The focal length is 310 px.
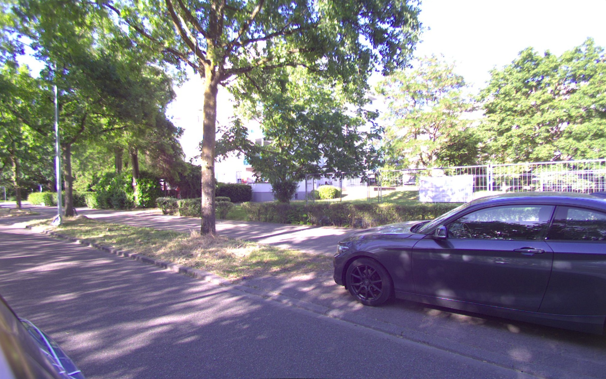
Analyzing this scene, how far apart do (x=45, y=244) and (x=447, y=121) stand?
28066 millimetres

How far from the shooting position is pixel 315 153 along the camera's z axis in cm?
1567

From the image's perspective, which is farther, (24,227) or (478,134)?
(478,134)

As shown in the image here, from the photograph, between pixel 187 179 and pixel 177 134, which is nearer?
pixel 177 134

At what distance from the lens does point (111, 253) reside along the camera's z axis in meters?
8.36

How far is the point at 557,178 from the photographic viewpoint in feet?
60.3

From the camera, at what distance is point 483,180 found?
131 ft

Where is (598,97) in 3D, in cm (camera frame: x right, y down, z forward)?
(1664, -487, 1743)

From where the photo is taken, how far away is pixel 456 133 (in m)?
21.7

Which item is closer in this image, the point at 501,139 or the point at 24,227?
the point at 24,227

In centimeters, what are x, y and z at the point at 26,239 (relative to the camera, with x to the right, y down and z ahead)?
(-999, 181, 1158)

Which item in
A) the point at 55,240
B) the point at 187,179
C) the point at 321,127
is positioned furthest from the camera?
the point at 187,179

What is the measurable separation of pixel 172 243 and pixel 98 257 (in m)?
1.72

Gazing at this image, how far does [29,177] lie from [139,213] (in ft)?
191

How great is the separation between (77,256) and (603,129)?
24.9 metres

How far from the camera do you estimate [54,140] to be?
15.5m

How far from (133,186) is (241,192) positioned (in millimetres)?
9201

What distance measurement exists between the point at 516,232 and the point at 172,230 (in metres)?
11.4

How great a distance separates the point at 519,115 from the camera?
2188 cm

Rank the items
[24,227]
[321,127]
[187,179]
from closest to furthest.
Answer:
[321,127], [24,227], [187,179]

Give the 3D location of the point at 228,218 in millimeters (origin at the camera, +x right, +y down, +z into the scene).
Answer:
(-3684, 1534, 16629)

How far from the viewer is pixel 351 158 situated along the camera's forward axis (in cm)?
1724

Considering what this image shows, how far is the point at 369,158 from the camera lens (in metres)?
19.8
